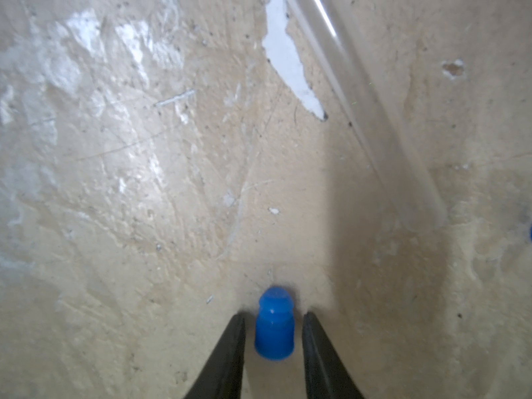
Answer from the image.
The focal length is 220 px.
The blue stopper at pixel column 275, row 319 — how wide is it in reality, in inches? Just the number. 0.6
Give the depth of the tube at pixel column 351, row 67 relative to the camera. Report lengths in inches. Just the number. 3.2
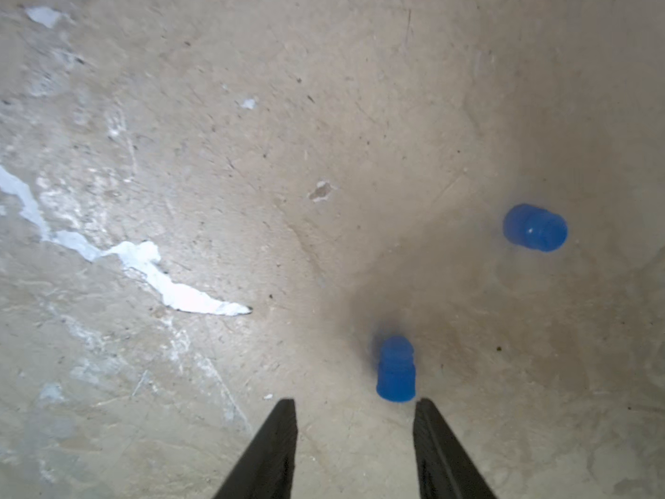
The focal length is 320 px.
Give the depth of the blue stopper at pixel column 398, row 365 relative to the camera. Report lengths in inches. Just the number. 5.0
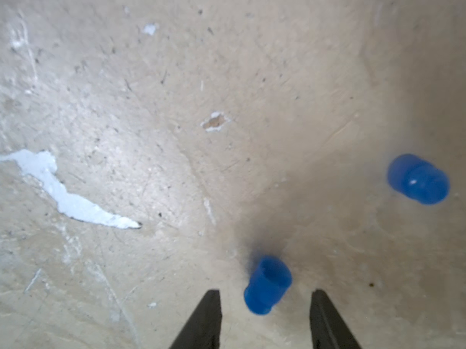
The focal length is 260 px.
Give the depth of the blue stopper at pixel column 270, row 283 relative to the camera. Report lengths in inches. Just the number. 4.2
